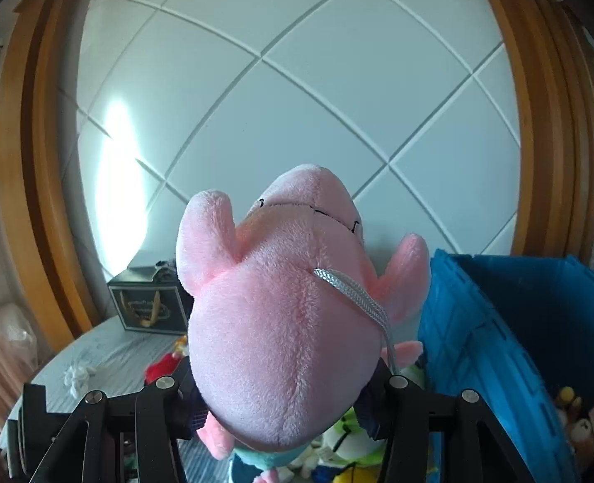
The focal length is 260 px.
If I'm looking through this camera, how far away is the pink plush pig at pixel [287, 313]? A rough figure will do.
=> 7 centimeters
Point [220, 283] or point [139, 334], farther from camera?
=> point [139, 334]
how about point [133, 213], is it farther than 36 centimeters from the camera
Answer yes or no.
=> yes
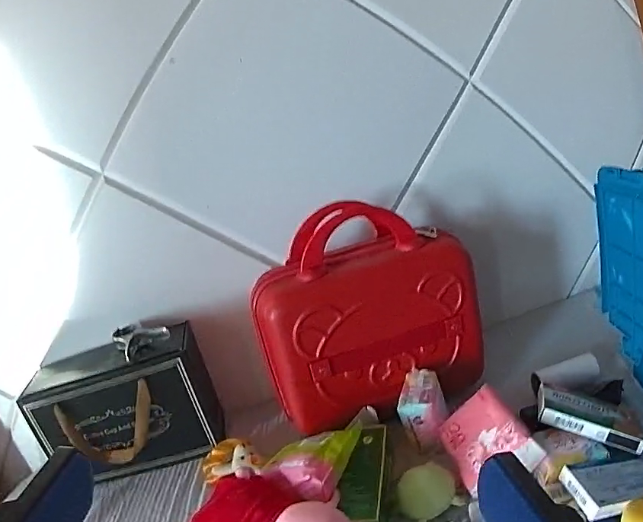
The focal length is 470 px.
If I'm looking through this camera, how far away is the red dress at pixel [228, 517]? A rough figure will do.
=> 41 centimeters
The dark gift box at pixel [123, 404] or point [249, 195], farther from camera?
=> point [249, 195]
how about the red toy suitcase at pixel [363, 322], is it farther than 100 centimeters from the camera
Answer yes or no.
=> no
